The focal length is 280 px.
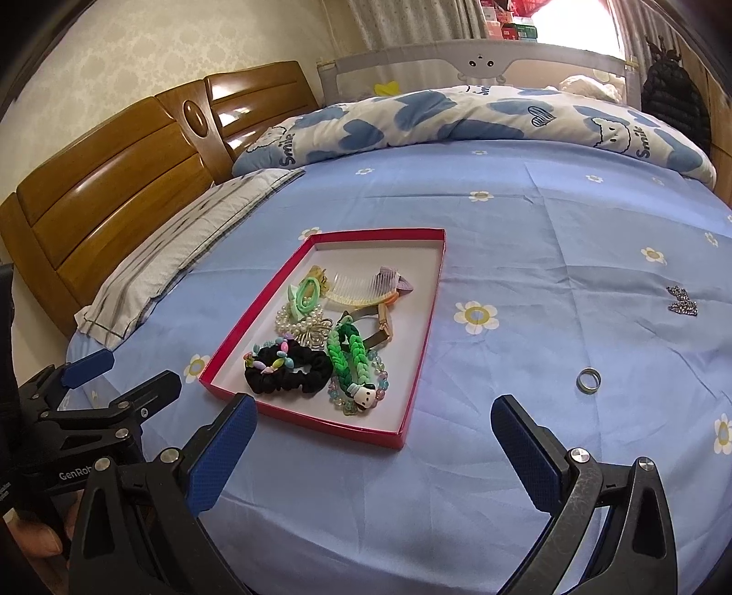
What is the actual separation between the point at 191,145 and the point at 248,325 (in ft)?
3.296

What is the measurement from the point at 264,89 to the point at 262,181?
86.3cm

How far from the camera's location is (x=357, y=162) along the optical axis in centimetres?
76.6

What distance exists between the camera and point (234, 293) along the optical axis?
409 millimetres

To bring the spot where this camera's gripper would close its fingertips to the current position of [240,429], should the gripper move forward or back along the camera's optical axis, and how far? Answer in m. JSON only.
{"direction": "back", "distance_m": 0.037}

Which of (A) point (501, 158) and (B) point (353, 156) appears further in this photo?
(B) point (353, 156)

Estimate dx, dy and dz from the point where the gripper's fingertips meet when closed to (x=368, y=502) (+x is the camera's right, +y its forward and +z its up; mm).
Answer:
(-4, 37, -95)

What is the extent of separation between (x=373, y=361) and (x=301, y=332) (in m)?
0.092

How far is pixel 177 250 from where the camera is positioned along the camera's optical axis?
520 mm

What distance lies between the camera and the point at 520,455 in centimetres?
8.0

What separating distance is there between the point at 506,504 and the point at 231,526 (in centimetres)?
20.7

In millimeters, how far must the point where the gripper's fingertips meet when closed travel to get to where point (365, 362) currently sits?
108

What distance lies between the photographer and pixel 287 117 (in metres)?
1.208

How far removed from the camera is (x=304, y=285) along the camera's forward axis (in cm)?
32.9

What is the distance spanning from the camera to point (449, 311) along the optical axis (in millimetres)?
290

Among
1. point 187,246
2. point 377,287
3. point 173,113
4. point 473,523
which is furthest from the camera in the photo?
point 173,113

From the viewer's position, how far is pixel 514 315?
265mm

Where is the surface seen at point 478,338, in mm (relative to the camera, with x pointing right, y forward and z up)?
(101, 256, -23)

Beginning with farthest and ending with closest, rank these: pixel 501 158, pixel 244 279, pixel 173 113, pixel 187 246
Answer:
pixel 173 113, pixel 501 158, pixel 187 246, pixel 244 279

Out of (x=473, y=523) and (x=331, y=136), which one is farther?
(x=331, y=136)

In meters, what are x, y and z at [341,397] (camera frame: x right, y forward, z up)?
(-0.026, 0.235, -0.072)

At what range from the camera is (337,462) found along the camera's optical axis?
7.64 inches

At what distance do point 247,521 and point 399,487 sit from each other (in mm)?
125

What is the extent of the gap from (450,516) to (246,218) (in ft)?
2.425

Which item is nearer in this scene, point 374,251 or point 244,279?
point 374,251

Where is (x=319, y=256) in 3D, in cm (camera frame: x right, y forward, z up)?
(-8.2, 42.5, 9.0)

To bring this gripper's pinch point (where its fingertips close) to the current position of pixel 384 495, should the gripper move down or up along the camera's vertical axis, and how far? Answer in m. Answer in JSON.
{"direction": "down", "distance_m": 0.091}
